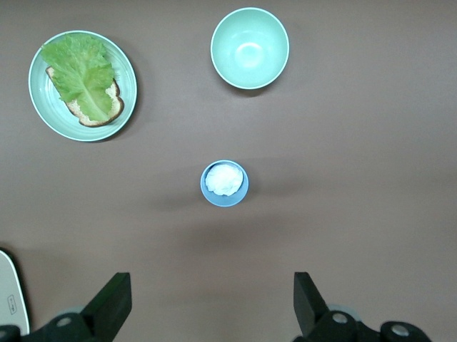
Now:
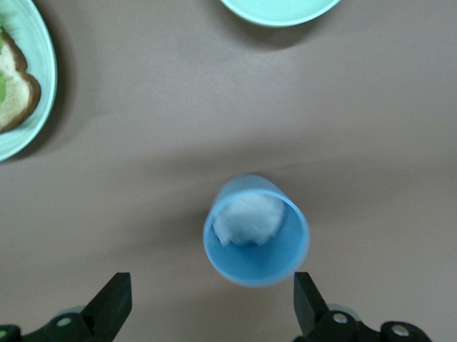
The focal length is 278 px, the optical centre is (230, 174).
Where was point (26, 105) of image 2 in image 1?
[117, 113]
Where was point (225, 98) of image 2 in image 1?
[219, 119]
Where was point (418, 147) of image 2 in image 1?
[322, 155]
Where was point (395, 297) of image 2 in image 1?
[309, 244]
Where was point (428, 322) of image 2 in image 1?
[328, 262]
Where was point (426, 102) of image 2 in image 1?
[326, 131]
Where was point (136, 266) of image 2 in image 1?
[159, 209]
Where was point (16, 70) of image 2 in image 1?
[116, 95]
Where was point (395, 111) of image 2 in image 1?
[309, 134]
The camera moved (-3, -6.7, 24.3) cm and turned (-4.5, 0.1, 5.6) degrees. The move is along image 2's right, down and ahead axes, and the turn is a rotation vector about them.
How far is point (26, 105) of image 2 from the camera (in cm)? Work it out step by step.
In image 1: (117, 113)
Lens distortion: small
Without the rotation = (117, 113) rotated by (4.5, -0.1, -5.6) degrees = (108, 101)
Disparity in x = 108 - 26 = 82 px
Pixels from centre = 108 - 230 = -122 px
Depth = (focal length * move right - pixels from centre * move ahead) / disparity = (278 * (-3) - (-122) * 24.3) / 82 = (-834 - (-2964.6)) / 82 = 2130.6 / 82 = 26.0 cm
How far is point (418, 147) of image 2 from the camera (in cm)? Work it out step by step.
In image 1: (322, 155)
Lens distortion: small
Without the rotation = (322, 155) rotated by (4.5, -0.1, -5.6) degrees = (319, 124)
Disparity in x = 319 - 418 = -99 px
Pixels from centre = 319 - 230 = 89 px
Depth = (focal length * move right - pixels from centre * move ahead) / disparity = (278 * (-3) - 89 * 24.3) / (-99) = (-834 - 2162.7) / (-99) = -2996.7 / (-99) = 30.3 cm
